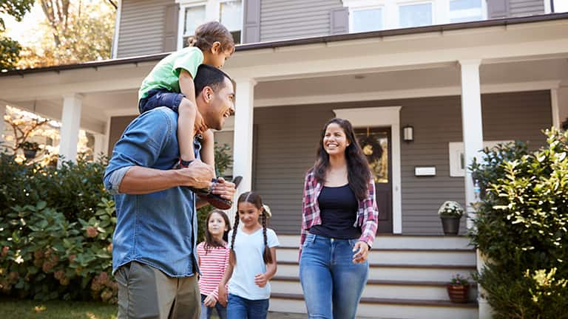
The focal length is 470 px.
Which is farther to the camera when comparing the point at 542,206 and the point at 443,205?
the point at 443,205

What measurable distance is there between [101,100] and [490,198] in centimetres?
790

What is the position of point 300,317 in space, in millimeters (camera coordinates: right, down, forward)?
(199, 1899, 5598)

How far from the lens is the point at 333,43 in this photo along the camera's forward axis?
6832 mm

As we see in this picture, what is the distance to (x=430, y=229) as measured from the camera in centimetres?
862

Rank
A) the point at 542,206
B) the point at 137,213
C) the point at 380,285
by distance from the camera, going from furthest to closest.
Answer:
the point at 380,285 > the point at 542,206 > the point at 137,213

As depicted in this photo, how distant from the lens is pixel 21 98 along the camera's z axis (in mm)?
9078

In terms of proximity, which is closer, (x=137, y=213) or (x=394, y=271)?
(x=137, y=213)

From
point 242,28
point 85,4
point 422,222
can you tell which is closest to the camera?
point 422,222

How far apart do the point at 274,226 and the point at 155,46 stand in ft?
16.6

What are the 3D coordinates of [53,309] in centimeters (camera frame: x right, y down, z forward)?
(-264, 172, 536)

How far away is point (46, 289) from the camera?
5828mm

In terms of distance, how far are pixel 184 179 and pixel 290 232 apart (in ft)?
26.3

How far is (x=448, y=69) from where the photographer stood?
7773 mm

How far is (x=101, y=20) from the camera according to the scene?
19953 millimetres

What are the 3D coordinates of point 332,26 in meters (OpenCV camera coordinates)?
(0.99, -2.72, 9.52)

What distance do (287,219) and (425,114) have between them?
337 cm

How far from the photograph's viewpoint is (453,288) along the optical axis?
5.44 metres

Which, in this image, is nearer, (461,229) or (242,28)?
(461,229)

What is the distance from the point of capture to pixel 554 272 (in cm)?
444

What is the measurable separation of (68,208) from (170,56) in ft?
18.0

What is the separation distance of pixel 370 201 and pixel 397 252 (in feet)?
11.9

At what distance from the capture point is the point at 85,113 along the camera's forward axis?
10453 millimetres
